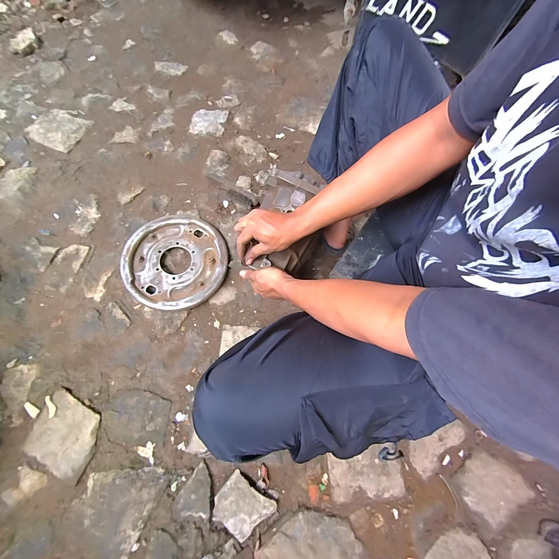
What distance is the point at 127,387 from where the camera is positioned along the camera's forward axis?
67.1 cm

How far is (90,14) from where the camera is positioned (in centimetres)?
116.0

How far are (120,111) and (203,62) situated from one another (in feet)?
1.348

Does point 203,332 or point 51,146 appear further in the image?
point 51,146

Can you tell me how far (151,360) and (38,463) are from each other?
0.320 metres

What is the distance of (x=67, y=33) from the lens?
111.6 centimetres

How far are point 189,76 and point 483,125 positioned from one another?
1181 mm

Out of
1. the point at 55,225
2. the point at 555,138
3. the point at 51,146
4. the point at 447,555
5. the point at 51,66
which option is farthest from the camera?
the point at 51,66

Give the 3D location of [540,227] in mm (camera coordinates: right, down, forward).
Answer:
(204, -40, 202)

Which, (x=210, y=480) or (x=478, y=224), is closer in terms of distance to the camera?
(x=478, y=224)

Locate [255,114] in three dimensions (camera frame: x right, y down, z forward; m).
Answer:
(-0.094, -0.636, 0.990)

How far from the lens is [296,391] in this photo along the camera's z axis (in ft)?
0.915

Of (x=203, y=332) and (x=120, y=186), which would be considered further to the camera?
(x=120, y=186)

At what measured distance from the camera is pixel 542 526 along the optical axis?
57.1 centimetres

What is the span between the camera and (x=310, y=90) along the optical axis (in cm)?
105.7

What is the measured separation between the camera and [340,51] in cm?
111.4

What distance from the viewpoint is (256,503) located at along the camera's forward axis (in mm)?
589

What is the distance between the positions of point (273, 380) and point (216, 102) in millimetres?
1136

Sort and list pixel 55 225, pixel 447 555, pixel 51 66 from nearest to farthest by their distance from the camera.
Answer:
pixel 447 555, pixel 55 225, pixel 51 66

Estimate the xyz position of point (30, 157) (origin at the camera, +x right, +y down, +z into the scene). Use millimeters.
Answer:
(-863, -423, 893)

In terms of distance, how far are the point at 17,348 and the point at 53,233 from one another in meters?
0.354

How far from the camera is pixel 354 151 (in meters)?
0.558

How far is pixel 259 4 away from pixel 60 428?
1.832 m
